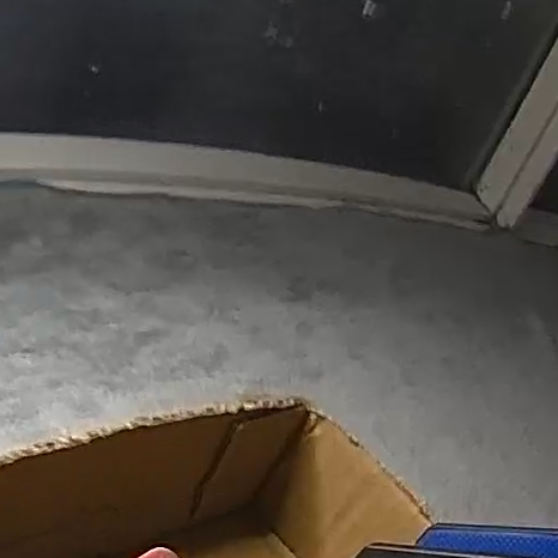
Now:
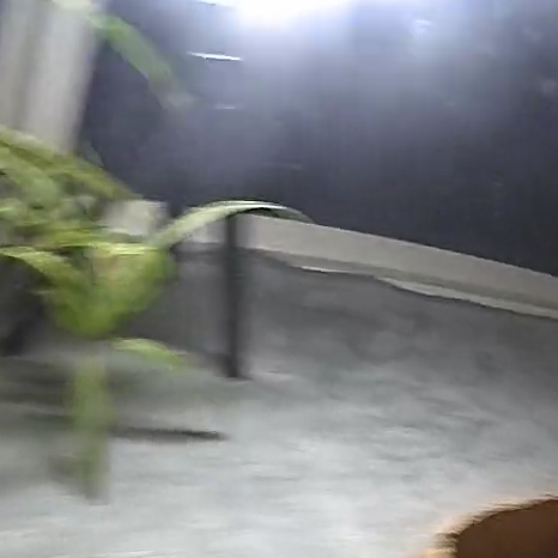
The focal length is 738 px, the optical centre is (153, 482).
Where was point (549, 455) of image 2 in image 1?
[242, 362]
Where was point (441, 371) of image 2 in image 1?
[99, 278]
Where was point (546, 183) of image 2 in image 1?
[261, 53]
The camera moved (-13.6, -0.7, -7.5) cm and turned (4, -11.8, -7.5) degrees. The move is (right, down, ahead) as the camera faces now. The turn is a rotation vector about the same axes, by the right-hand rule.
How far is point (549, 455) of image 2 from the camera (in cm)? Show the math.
In image 1: (242, 362)
Lens distortion: too large to triangulate
Depth ≈ 45.9 cm
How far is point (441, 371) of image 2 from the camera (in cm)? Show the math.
In image 1: (99, 278)
Lens distortion: too large to triangulate
Depth ≈ 49.1 cm
